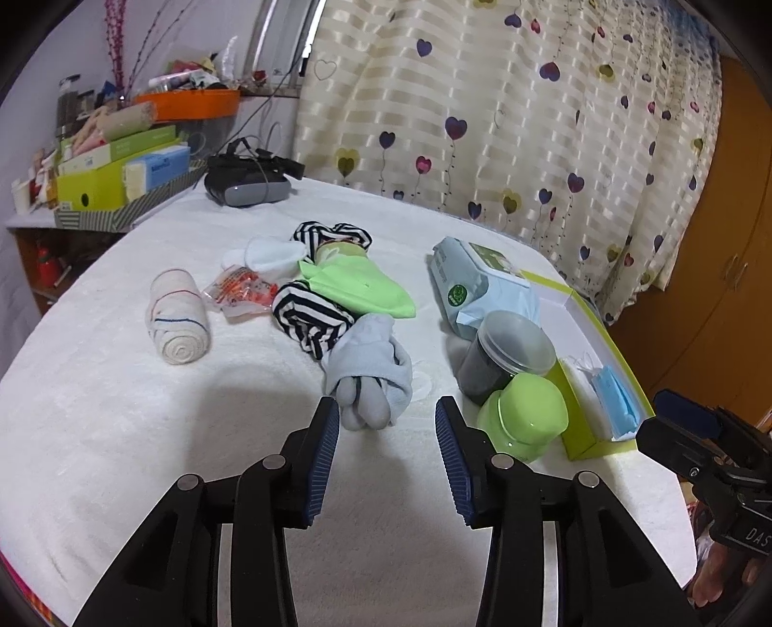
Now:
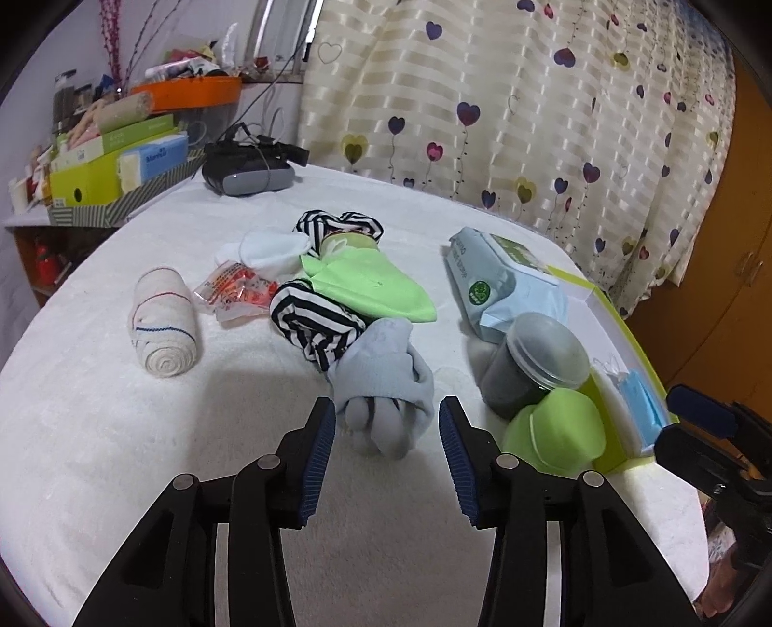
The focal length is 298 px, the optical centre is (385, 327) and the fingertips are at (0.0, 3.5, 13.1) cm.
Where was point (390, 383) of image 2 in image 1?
[374, 365]
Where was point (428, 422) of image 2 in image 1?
[407, 401]
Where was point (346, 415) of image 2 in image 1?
[336, 394]
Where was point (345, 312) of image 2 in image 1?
[337, 309]
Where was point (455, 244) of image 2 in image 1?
[438, 253]
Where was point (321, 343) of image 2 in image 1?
[316, 335]
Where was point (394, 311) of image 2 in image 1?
[380, 308]
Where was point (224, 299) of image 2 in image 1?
[230, 298]
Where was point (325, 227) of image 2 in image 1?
[319, 237]
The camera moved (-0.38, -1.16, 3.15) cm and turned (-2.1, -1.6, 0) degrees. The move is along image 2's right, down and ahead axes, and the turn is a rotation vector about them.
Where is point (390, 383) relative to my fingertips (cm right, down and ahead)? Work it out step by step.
In image 1: (374, 365)
Lens distortion: small
Corrected for the turn = (374, 365) rotated by (2.1, 1.6, 0) degrees = (382, 354)
Parallax in y = 354 − 383 = -29 px
Pixels from centre = 354 − 327 = 27 px
Depth = (focal length × move down − pixels from centre × move ahead) ÷ parallax = (298 × (-1.16) − 27 × 3.15) ÷ (-29) = (-345.68 − 85.05) ÷ (-29) = -430.73 ÷ (-29) = 14.9 cm
Right of the camera = (x − centre x) × depth ÷ focal length = (390 − 385) × 14.9 ÷ 298 = 0.2 cm
Down from the camera = (y − centre y) × depth ÷ focal length = (383 − 327) × 14.9 ÷ 298 = 2.8 cm
Offset = (right, down, depth) − fingertips = (0.2, 2.8, 14.9) − (0.0, 3.5, 13.1) = (0.2, -0.7, 1.8) cm
Between the fingers? no
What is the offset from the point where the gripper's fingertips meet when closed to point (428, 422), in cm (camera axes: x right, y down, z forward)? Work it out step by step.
In image 1: (407, 401)
Lens distortion: too large to triangulate
Depth ≈ 15.7 cm
Right of the camera ≈ 2.4 cm
Down from the camera ≈ 5.2 cm
Offset = (right, down, depth) − fingertips = (2.4, 5.2, 15.7) − (0.0, 3.5, 13.1) = (2.4, 1.7, 2.6) cm
Between the fingers? no
